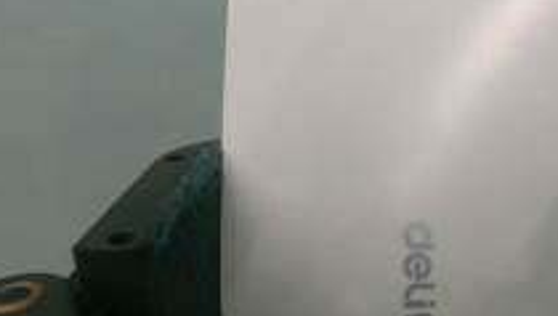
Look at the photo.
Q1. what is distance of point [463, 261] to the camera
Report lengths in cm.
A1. around 8.6cm

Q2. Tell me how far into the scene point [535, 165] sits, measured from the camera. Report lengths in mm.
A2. around 86mm

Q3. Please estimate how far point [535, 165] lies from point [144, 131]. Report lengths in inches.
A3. around 4.2in

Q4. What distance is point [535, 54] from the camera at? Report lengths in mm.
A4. around 88mm

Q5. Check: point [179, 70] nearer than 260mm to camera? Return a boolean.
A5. true

